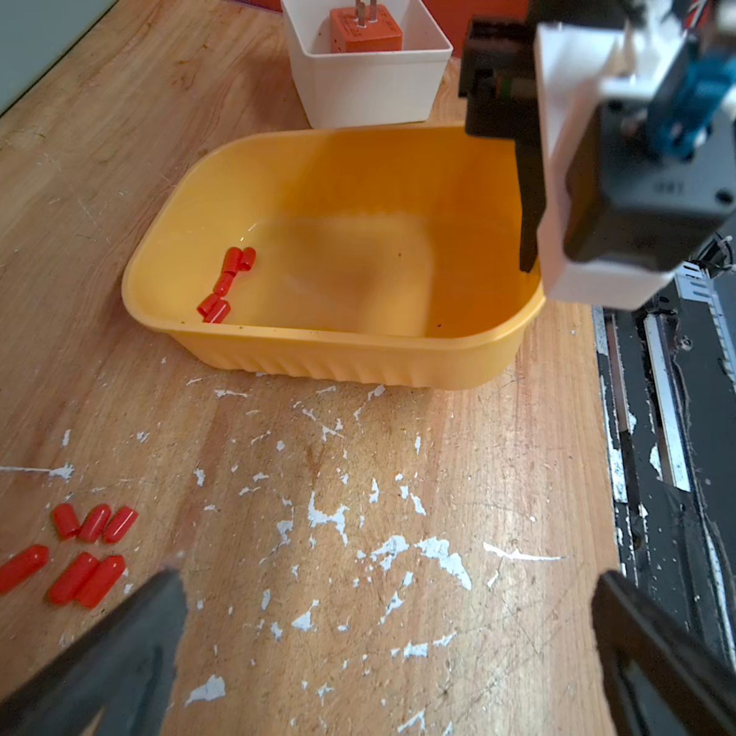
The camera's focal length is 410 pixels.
Measured against the claw, the storage box seen at (334, 366) lies left.
Only counting the approach direction, the storage box seen at (334, 366) is forward of the fingertip plane by 0.155 metres.
